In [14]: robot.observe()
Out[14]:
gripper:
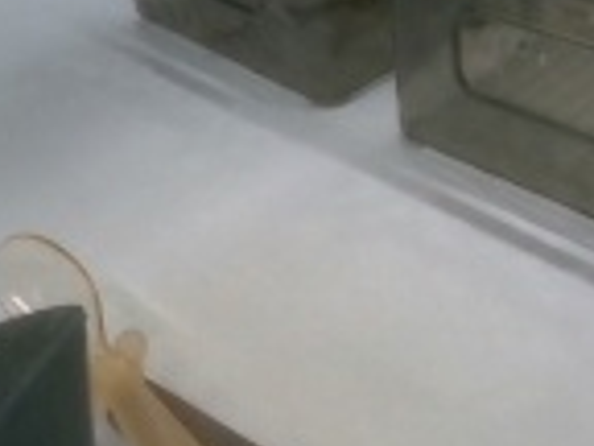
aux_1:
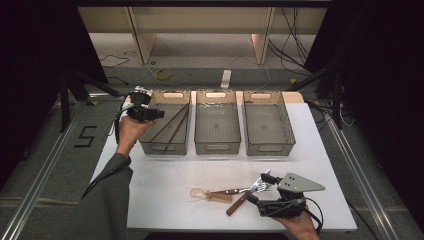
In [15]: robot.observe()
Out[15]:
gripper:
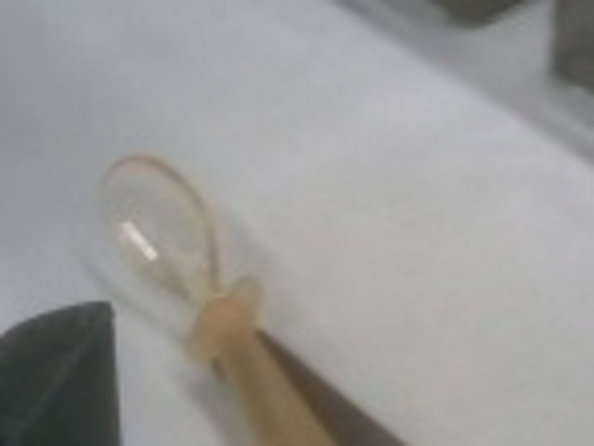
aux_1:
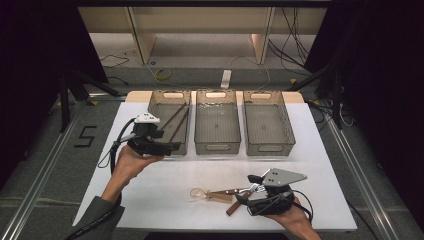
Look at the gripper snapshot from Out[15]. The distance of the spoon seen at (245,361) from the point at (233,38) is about 7 inches.
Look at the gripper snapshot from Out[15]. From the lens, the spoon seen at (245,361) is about 8 inches away.
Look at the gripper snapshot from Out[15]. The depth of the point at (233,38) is 14 inches.
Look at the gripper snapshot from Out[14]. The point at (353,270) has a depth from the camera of 11 inches.
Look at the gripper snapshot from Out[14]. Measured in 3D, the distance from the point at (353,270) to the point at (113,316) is 3 inches.
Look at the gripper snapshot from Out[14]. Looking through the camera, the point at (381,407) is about 10 inches away.
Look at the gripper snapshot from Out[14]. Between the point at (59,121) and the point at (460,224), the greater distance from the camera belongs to the point at (59,121).
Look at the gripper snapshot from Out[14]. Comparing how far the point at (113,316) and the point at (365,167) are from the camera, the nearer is the point at (113,316).
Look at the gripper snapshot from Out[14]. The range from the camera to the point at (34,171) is 14 inches.
